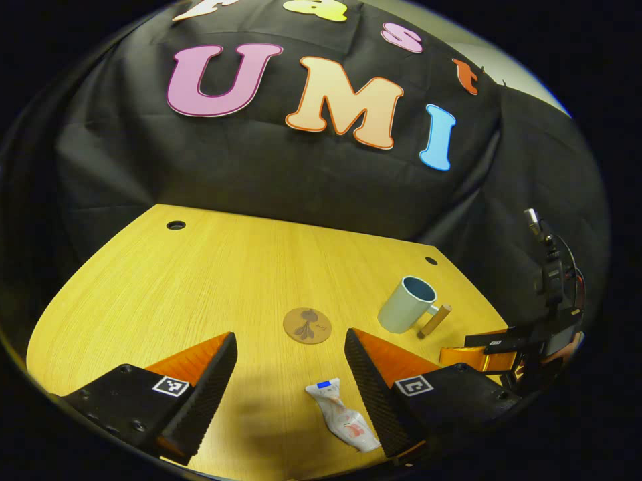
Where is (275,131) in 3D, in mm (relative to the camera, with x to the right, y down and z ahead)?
(-112, -341, 506)

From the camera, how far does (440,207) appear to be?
763 mm

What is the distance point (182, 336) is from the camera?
216mm

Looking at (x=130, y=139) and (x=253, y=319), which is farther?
(x=130, y=139)

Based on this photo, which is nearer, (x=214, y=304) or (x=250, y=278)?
(x=214, y=304)

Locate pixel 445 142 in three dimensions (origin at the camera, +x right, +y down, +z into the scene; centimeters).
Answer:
(47.1, -40.6, 61.7)

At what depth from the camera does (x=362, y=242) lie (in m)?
0.683

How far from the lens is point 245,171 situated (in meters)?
0.552

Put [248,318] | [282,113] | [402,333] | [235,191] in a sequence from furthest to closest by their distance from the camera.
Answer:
[235,191] → [282,113] → [402,333] → [248,318]

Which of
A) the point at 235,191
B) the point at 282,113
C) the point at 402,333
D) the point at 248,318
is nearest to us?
the point at 248,318

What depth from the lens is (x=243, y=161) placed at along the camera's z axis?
532mm

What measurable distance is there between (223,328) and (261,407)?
0.461 feet

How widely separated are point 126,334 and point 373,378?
1.019 feet

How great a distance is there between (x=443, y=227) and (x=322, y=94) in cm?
73.3

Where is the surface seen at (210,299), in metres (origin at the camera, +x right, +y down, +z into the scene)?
(-0.175, 0.108, 0.297)

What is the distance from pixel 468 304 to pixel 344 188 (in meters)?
0.557

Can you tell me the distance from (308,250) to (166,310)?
37.2 cm

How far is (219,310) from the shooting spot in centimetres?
28.4

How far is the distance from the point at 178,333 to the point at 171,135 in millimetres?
566

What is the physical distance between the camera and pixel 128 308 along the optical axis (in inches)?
8.19

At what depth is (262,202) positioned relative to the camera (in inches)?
24.45

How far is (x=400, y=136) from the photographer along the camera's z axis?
1.927 ft
